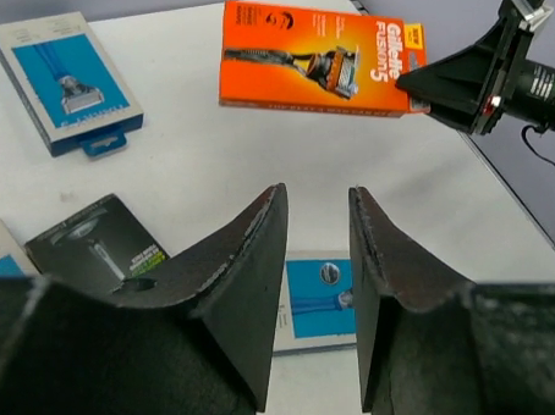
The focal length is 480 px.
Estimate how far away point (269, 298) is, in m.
0.11
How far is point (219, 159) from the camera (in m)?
0.66
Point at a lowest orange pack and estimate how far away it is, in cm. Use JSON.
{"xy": [291, 59], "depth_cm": 44.3}
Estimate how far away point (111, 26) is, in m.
0.71
